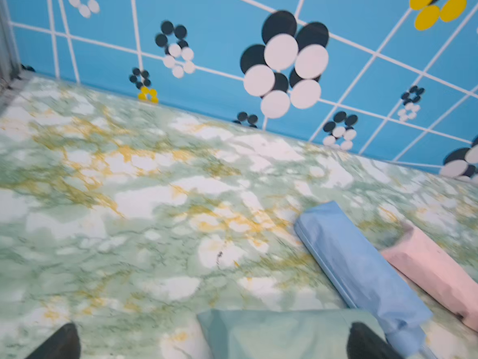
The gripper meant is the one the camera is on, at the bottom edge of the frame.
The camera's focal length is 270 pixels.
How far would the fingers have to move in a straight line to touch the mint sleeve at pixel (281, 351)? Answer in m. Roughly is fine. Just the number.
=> 0.19
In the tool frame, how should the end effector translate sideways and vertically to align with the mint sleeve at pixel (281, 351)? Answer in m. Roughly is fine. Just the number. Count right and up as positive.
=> 0.07, -0.15
